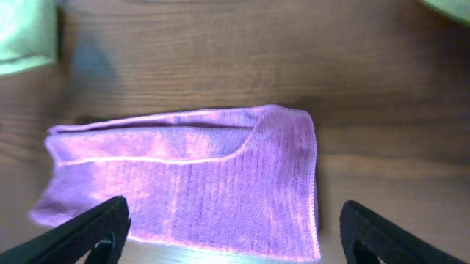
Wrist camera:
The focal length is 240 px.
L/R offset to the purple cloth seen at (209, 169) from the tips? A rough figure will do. 1 in left
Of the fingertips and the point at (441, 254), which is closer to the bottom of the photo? the point at (441, 254)
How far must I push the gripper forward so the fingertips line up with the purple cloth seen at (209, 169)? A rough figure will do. 5 in
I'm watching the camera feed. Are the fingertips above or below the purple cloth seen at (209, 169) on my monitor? below
